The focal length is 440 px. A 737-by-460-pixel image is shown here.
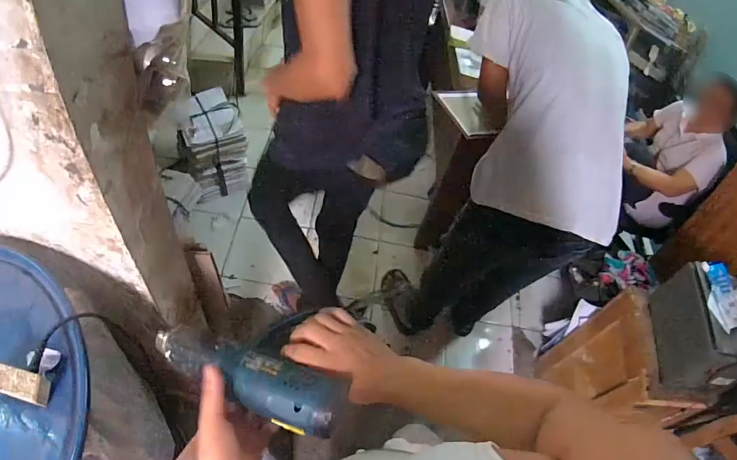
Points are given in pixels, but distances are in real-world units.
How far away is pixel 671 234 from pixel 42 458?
1792mm

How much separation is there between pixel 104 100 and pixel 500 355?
145.4cm

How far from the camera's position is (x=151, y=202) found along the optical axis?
0.643 m

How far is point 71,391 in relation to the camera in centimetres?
46.9

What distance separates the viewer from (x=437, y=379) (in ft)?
1.526

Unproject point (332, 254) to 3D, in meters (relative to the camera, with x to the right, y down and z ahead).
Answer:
(-0.098, 0.067, 1.190)

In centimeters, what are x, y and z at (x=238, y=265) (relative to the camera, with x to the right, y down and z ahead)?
(-48.3, 12.7, 158.0)

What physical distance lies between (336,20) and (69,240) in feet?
1.773

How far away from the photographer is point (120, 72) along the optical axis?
18.52 inches

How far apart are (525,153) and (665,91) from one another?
69.99 inches

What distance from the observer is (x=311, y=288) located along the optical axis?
1.212 m

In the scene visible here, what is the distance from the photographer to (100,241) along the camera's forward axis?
590mm

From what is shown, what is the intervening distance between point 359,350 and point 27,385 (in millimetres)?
441

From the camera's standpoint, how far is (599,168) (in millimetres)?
826

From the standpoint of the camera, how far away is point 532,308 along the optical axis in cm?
163.8

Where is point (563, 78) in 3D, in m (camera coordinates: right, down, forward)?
(0.400, -0.316, 0.791)

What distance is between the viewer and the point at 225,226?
1643 mm

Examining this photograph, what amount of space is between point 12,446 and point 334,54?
0.711 meters

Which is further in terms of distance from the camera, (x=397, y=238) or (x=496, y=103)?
(x=397, y=238)
